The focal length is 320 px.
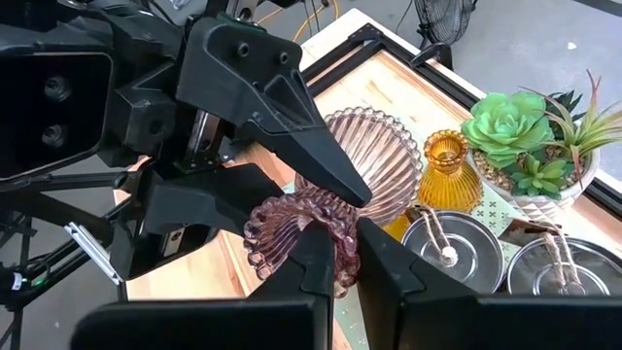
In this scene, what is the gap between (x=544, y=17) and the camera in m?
1.675

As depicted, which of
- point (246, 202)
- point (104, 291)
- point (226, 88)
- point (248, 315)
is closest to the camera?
point (248, 315)

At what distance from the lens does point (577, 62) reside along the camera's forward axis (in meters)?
1.473

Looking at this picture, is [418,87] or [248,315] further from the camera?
[418,87]

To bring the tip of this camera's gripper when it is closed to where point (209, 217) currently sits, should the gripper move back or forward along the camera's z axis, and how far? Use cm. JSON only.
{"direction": "forward", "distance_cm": 3.1}

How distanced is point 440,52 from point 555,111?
0.342 m

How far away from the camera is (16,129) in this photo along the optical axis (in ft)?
0.340

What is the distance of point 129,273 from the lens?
0.522 feet

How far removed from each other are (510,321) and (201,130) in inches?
5.68

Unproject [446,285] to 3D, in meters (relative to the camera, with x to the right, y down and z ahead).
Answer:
(0.026, 0.021, 0.062)

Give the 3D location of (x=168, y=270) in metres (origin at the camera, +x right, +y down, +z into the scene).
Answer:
(-0.296, 0.186, 0.626)

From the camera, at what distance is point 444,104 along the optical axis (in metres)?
0.576

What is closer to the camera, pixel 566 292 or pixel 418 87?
pixel 566 292

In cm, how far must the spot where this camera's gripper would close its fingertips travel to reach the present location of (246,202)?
5.5

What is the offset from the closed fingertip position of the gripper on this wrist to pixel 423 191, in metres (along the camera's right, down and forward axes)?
(0.101, -0.004, 0.222)

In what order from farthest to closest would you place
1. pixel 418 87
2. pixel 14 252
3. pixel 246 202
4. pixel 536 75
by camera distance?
pixel 14 252
pixel 536 75
pixel 418 87
pixel 246 202

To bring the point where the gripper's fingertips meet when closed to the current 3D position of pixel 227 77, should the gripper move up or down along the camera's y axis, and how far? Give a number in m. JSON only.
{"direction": "up", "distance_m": 0.055}

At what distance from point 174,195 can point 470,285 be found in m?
0.200

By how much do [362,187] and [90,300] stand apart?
2.282 metres

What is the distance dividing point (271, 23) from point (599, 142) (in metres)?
2.671

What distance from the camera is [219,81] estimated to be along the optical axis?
0.378ft

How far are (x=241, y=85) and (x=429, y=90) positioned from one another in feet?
1.842

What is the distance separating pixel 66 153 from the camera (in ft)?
0.397

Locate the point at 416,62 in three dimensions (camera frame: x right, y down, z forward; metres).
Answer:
(0.197, -0.228, 0.623)

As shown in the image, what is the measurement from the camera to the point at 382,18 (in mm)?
2084

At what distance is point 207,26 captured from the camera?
111 mm

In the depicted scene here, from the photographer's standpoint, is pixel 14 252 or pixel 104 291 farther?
pixel 14 252
